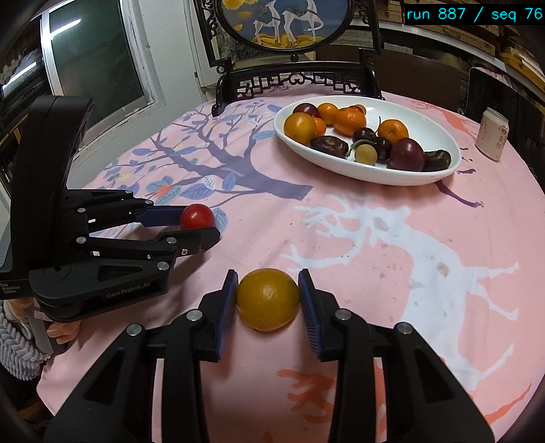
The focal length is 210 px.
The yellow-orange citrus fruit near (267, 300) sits 10.3 centimetres from the camera.
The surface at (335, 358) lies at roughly 6.3 centimetres from the camera.
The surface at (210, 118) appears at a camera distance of 42.8 centimetres.
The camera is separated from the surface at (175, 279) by 15.1 centimetres.
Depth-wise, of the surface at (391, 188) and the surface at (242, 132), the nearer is the surface at (391, 188).
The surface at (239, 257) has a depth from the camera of 15.8 centimetres.
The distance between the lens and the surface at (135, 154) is 35.8 centimetres.
